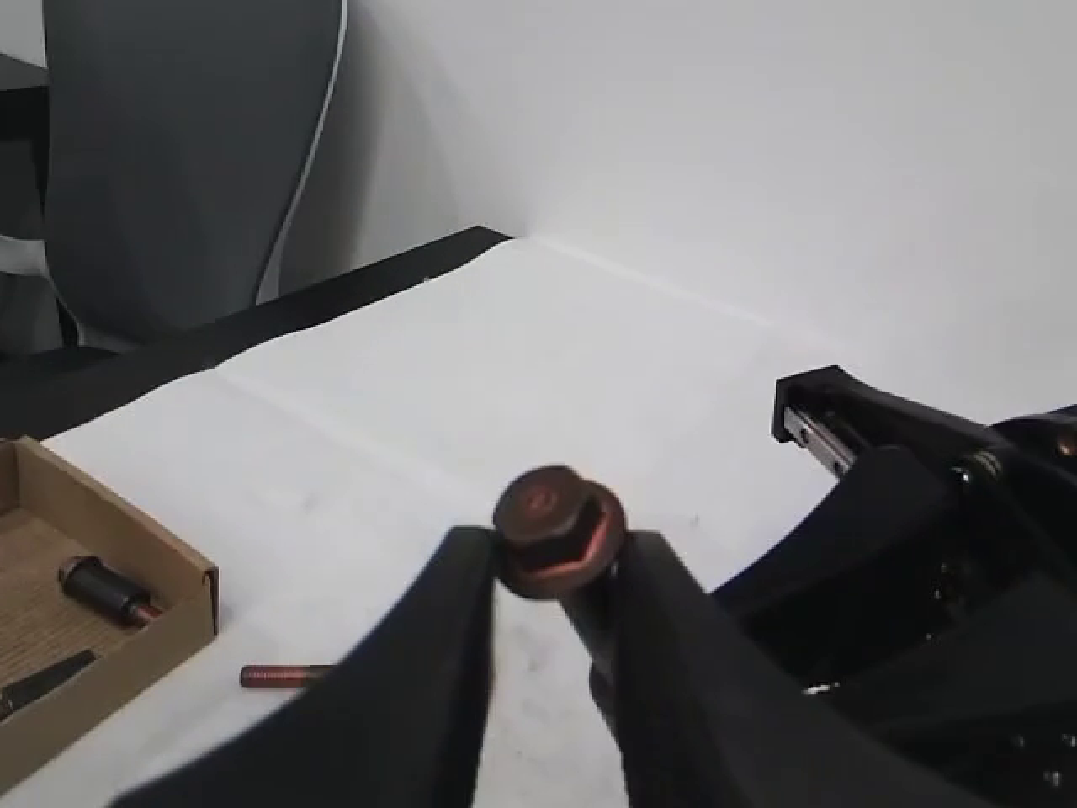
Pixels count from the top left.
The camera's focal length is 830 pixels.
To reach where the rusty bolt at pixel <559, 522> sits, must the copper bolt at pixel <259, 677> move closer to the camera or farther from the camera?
Closer
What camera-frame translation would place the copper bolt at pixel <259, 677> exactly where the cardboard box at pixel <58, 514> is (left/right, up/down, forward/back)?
12.4 centimetres to the left, 6.0 centimetres up and 6.3 centimetres forward
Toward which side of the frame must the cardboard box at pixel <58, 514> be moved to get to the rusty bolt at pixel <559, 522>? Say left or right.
Right
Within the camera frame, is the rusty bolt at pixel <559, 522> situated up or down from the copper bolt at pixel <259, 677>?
Up
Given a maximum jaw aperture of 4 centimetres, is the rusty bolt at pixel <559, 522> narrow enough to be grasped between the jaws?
Yes
